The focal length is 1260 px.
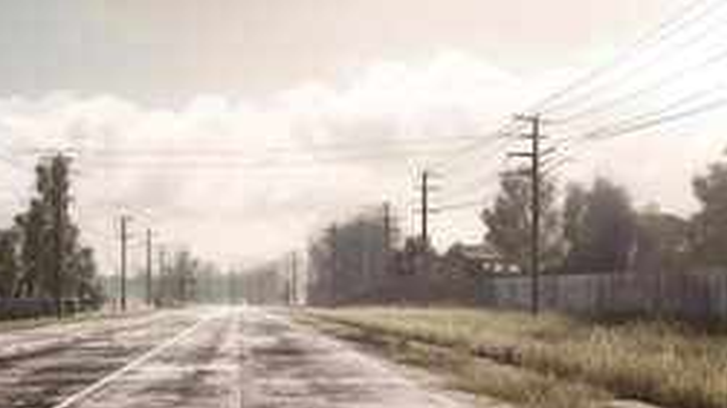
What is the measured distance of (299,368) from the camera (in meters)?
31.3

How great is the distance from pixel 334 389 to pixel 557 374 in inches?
248

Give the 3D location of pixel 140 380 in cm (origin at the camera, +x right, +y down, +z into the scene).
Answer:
(-485, 385, 2700)

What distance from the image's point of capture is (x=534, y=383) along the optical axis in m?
25.3

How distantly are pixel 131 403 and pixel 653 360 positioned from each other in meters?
12.1

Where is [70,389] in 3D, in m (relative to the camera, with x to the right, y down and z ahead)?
(-5.73, 3.64, 24.21)

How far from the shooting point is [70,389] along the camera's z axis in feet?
79.4

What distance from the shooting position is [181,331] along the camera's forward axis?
65.0 meters

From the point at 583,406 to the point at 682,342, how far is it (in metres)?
13.4

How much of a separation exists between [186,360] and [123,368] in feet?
15.7

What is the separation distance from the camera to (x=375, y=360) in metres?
35.1

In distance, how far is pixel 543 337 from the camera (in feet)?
139

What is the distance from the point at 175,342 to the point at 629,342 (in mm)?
20027

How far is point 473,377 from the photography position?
27.2 meters

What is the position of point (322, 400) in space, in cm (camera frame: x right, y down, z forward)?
(-71, 343, 2191)

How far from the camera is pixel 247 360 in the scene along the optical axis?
35745mm

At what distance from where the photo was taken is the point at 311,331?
63687 millimetres

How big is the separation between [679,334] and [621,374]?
38.7 ft
